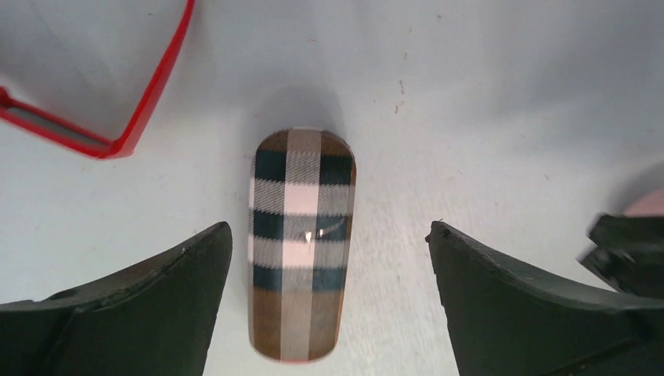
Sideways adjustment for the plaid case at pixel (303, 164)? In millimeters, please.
15 mm left
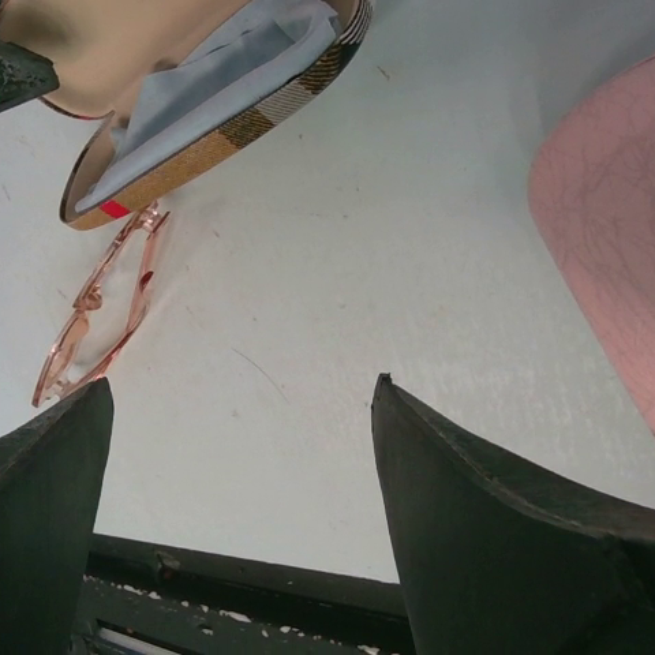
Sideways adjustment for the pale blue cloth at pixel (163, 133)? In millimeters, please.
28 mm left
